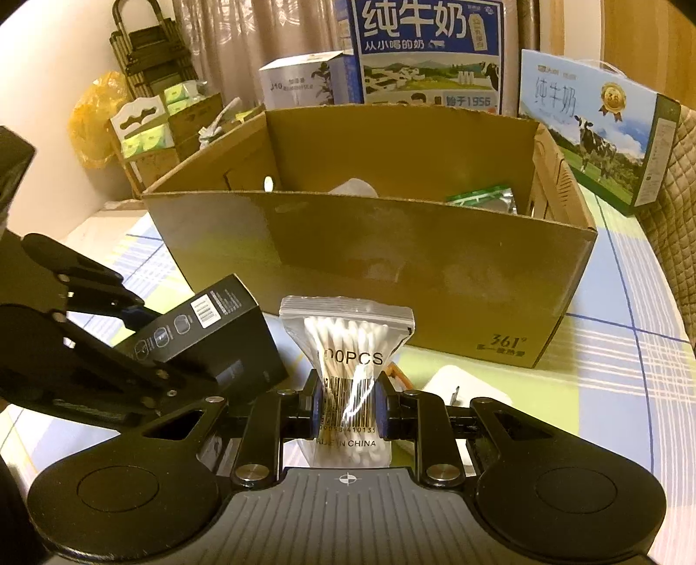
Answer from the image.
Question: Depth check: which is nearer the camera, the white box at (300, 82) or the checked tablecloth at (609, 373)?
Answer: checked tablecloth

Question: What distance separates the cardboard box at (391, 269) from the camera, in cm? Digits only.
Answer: 19.6

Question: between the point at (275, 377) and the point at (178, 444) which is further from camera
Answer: point at (275, 377)

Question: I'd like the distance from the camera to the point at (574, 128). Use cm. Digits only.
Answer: 36.5

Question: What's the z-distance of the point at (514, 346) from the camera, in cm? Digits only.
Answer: 20.6

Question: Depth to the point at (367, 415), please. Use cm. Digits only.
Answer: 12.2

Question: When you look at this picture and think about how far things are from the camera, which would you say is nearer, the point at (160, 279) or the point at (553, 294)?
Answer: point at (553, 294)

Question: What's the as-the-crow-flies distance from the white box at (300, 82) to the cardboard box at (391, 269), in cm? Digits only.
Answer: 40.1

